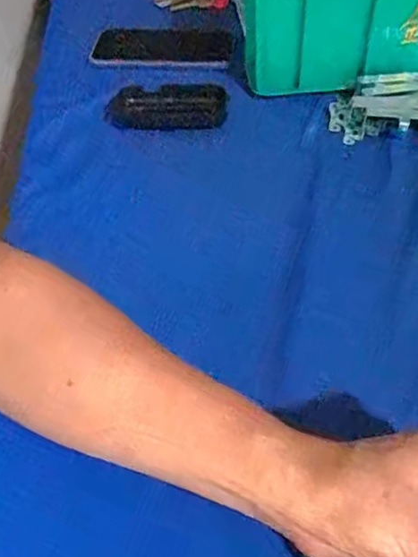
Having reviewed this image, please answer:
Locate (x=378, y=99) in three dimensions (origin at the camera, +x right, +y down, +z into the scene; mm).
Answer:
(162, -171, 537)

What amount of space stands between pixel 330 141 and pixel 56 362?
14.38 inches

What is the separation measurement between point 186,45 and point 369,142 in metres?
0.253

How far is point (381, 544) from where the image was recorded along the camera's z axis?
26.5 cm

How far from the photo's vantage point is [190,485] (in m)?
0.326

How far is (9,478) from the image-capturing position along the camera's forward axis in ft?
1.178

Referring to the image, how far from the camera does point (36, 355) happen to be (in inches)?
13.38

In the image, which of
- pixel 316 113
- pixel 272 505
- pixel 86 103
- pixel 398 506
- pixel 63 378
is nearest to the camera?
pixel 398 506

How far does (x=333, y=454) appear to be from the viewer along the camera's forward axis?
28.8 centimetres

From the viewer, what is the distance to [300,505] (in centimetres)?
28.6

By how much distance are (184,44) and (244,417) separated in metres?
0.494

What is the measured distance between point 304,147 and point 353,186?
0.064 meters

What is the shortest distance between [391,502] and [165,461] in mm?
121

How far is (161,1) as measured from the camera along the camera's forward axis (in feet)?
2.497

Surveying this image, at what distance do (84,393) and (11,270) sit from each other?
3.42 inches

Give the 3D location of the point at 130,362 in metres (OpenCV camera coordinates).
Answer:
(-0.045, 0.047, 0.334)

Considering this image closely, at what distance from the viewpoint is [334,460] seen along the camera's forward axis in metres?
0.285

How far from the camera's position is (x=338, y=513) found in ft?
0.902

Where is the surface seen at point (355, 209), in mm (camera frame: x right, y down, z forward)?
(151, -71, 587)

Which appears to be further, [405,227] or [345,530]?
[405,227]

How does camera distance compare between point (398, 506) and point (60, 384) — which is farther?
point (60, 384)

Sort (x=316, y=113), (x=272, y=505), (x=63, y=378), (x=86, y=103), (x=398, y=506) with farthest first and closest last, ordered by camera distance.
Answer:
1. (x=86, y=103)
2. (x=316, y=113)
3. (x=63, y=378)
4. (x=272, y=505)
5. (x=398, y=506)

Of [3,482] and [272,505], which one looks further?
[3,482]
